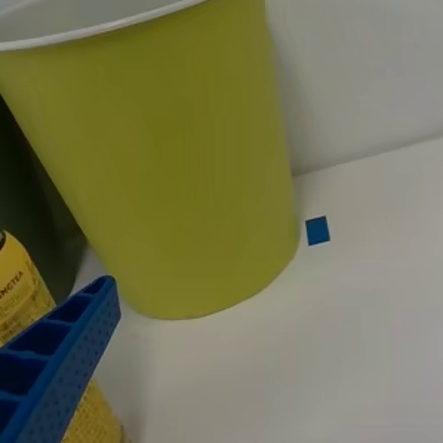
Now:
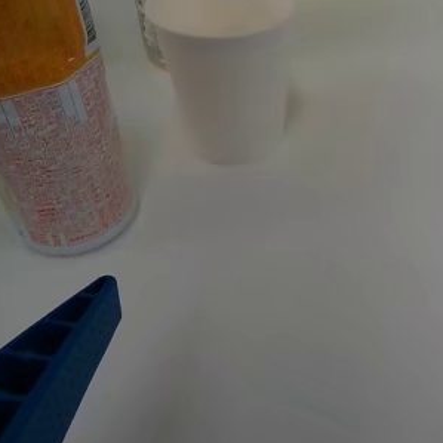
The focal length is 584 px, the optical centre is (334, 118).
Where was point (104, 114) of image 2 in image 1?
out of view
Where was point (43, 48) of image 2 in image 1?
out of view
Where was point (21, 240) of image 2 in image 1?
out of view
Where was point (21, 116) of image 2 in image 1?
out of view
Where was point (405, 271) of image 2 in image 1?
out of view
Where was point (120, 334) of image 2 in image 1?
out of view
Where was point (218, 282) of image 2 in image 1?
out of view
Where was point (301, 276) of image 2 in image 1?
out of view
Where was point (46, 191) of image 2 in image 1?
out of view
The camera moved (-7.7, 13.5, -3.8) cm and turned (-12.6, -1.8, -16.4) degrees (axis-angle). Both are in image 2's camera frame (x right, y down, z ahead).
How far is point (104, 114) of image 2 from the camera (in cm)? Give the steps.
Same point in image 1: out of view, so can't triangulate
Estimated depth ≈ 23.0 cm
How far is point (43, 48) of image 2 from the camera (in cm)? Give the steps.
Same point in image 1: out of view, so can't triangulate
Estimated depth ≈ 19.5 cm
